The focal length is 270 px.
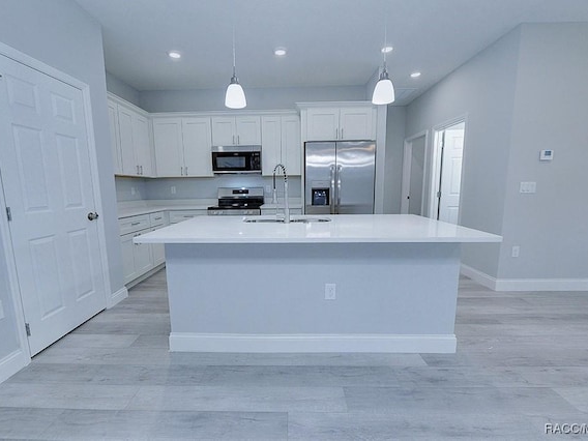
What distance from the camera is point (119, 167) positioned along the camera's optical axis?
342cm

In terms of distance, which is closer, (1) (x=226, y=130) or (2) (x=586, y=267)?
(2) (x=586, y=267)

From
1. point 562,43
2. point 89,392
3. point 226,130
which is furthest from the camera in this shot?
point 226,130

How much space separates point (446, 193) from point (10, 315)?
533cm

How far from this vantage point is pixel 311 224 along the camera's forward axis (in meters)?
2.12

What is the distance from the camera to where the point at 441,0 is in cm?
233

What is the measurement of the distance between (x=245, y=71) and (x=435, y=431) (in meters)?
4.19

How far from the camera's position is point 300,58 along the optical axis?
3397 millimetres

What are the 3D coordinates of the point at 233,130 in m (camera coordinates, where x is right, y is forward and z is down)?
(-0.97, 4.27, -1.42)

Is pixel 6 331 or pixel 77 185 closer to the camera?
pixel 6 331

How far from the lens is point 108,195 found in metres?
2.63

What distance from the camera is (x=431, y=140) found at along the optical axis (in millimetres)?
4482

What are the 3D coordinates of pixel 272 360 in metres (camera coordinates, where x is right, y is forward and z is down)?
(-0.15, 1.86, 0.97)

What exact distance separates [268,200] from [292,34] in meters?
2.49

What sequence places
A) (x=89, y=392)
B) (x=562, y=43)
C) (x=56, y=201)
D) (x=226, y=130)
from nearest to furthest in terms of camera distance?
(x=89, y=392) < (x=56, y=201) < (x=562, y=43) < (x=226, y=130)

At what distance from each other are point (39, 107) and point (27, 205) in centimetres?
72

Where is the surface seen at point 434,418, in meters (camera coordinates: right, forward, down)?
(0.72, 1.40, 1.02)

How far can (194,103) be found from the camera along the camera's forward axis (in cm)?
444

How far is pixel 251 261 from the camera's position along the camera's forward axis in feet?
6.16

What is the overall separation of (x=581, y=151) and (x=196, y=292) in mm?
3979

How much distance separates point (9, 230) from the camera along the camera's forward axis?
5.52 feet

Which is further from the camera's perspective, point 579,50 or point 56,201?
point 579,50

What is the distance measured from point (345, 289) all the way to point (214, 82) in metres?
3.77
